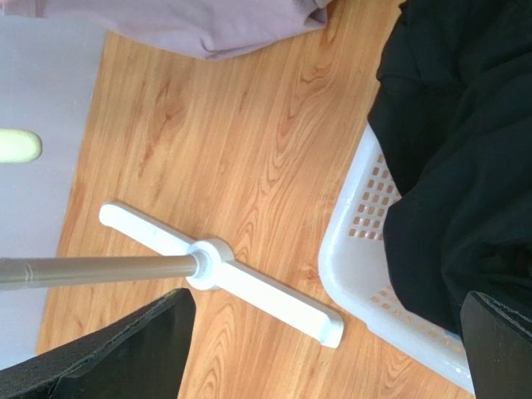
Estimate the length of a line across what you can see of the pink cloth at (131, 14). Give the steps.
Physical size: about 27.4 cm
Endpoints: (8, 14), (325, 14)
Apparent size = 325 - 8 = 317 px
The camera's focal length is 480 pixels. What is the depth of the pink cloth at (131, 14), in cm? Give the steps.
Distance = focal length * physical size / apparent size = 480 * 27.4 / 317 = 41.5 cm
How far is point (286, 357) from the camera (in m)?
0.530
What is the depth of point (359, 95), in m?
0.477
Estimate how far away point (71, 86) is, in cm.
64.1
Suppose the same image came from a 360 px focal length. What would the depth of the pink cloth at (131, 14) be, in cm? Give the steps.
Distance = focal length * physical size / apparent size = 360 * 27.4 / 317 = 31.1 cm
